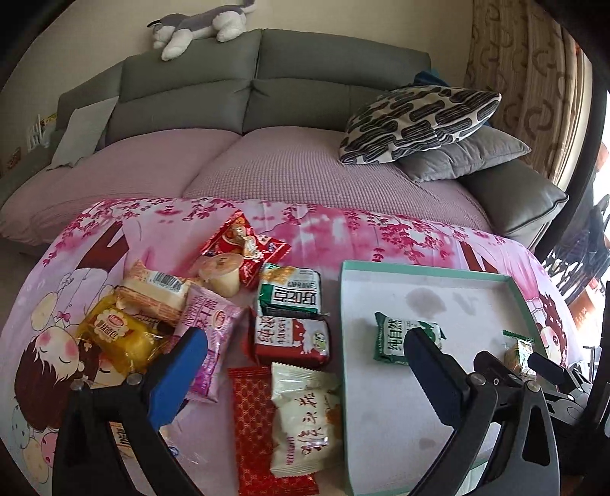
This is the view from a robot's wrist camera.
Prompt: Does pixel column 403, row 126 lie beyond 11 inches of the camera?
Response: yes

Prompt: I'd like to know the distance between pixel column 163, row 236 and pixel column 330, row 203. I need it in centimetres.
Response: 28.4 centimetres

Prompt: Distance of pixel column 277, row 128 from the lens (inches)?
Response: 30.2 inches

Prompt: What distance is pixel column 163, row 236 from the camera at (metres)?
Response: 0.294 metres

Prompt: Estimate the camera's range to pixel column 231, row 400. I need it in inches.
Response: 6.6 inches

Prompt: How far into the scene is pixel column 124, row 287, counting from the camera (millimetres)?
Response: 189 millimetres

